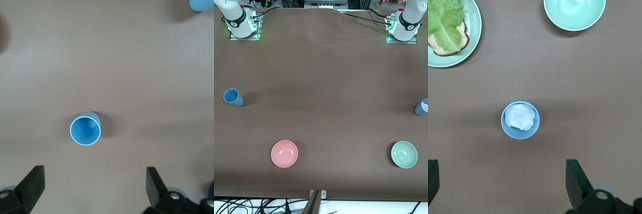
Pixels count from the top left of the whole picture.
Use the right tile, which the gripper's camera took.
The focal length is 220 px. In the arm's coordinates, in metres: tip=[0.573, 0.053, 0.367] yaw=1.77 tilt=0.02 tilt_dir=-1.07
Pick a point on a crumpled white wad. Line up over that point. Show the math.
Crumpled white wad: pixel (520, 116)
Going straight down, the gripper lands at: (515, 93)
Gap right in the picture ≈ 0.010 m
Gap up in the picture ≈ -0.045 m
Picture right, in the arm's axes = (cos(yaw), sin(yaw)) = (cos(1.77), sin(1.77)) = (-0.198, 0.980)
Picture up, in the arm's axes = (-sin(yaw), cos(yaw)) = (-0.980, -0.198)
Move = gap right × picture right + gap up × picture up = 0.010 × (-0.198, 0.980) + (-0.045) × (-0.980, -0.198) = (0.042, 0.019) m
New position = tip + move = (0.573, 0.053) + (0.042, 0.019) = (0.615, 0.072) m
Distance to move = √(0.042² + 0.019²) = 0.046 m
Lined up to begin with (within 0.02 m)? 0.046 ≥ 0.02, so no
